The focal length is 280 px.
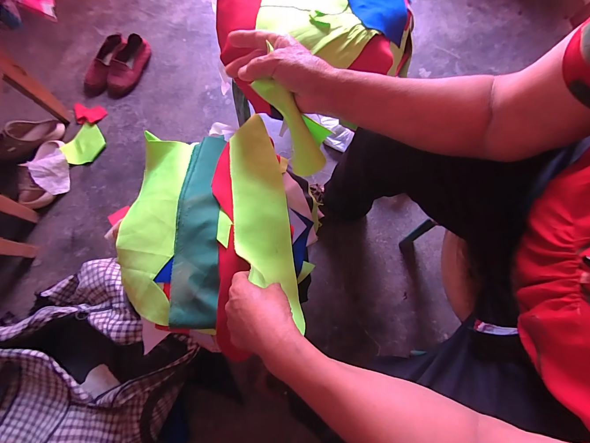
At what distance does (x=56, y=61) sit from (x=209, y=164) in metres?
1.023

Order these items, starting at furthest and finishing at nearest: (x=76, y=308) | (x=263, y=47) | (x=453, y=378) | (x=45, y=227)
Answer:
(x=45, y=227)
(x=76, y=308)
(x=263, y=47)
(x=453, y=378)

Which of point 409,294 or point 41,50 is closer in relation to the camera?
point 409,294

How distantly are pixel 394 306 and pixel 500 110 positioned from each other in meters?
0.540

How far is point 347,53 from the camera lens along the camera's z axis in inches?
16.25

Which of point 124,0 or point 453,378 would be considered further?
point 124,0

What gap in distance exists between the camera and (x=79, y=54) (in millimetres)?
1020

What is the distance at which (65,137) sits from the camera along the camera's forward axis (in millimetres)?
895

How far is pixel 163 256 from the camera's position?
1.439 ft

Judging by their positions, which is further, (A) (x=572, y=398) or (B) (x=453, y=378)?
(B) (x=453, y=378)

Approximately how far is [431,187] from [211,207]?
36.8cm

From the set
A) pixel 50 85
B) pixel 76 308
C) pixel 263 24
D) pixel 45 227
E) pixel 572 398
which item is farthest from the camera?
pixel 50 85

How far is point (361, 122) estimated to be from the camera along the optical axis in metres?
0.339

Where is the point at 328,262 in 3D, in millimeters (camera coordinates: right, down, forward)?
(90, 108, 755)

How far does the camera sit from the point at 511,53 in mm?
965

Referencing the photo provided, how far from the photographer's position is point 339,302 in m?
0.723

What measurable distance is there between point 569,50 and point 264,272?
15.13 inches

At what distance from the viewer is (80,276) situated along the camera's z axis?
2.302 ft

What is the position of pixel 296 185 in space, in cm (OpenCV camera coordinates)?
(0.3, -6.1, 48.7)

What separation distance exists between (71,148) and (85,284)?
1.477ft

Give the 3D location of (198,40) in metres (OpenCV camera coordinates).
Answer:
(-0.352, -0.656, 1.033)

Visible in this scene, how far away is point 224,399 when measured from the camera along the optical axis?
0.663 metres

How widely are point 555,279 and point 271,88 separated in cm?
34.5
